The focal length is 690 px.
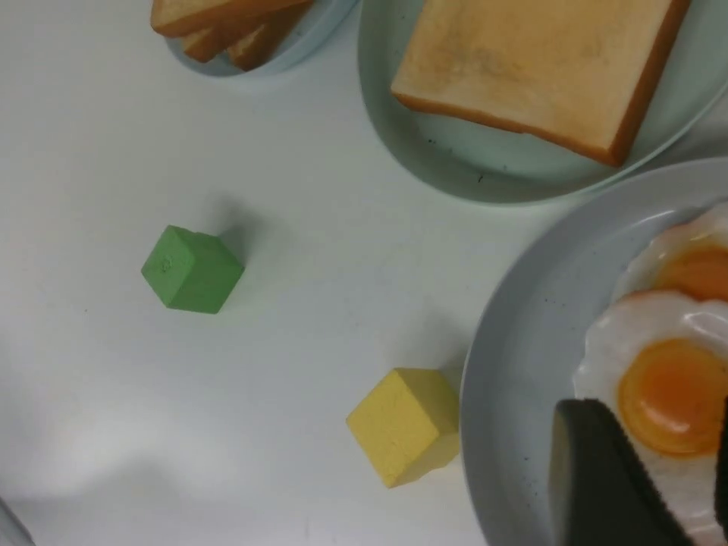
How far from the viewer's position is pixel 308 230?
0.373 m

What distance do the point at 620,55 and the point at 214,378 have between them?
0.892 feet

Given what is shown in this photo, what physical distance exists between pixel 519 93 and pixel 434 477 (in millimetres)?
170

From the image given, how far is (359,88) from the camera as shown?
0.366 m

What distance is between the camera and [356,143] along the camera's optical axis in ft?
1.183

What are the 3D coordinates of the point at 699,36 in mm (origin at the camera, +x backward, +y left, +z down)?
(-258, -126, -89)

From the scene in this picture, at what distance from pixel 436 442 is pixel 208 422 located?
17.4cm

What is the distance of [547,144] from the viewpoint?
29.2cm

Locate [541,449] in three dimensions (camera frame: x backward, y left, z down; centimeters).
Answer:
(-27.3, -7.1, 7.1)

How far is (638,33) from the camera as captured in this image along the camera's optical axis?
25.7 centimetres

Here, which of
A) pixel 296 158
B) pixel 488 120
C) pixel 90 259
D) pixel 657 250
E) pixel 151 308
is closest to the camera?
pixel 657 250

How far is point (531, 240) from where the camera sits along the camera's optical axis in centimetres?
29.2

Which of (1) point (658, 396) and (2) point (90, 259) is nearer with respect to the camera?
(1) point (658, 396)

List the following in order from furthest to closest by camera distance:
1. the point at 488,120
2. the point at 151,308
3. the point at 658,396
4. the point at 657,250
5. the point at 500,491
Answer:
the point at 151,308 > the point at 488,120 > the point at 500,491 > the point at 657,250 > the point at 658,396

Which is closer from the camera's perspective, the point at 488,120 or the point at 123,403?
the point at 488,120

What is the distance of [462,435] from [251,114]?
0.782ft

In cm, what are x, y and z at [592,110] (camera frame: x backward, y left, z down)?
(-26.3, -8.8, -6.3)

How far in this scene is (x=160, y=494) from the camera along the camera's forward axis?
41.4cm

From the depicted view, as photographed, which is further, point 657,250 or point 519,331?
point 519,331

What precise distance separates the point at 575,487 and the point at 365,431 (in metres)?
0.204

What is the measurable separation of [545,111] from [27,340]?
431mm

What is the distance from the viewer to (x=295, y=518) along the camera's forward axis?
0.349 metres

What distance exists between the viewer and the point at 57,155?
0.545 m
